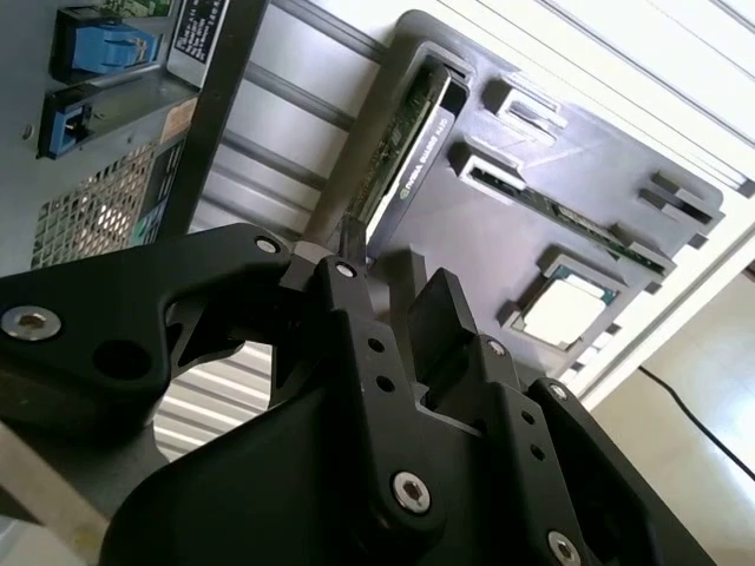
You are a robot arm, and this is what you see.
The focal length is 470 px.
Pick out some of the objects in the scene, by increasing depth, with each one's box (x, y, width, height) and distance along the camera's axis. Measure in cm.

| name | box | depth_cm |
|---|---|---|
| green RAM module | [470, 167, 195, 109] | 26.5 |
| gray plastic tray | [304, 12, 418, 364] | 26.6 |

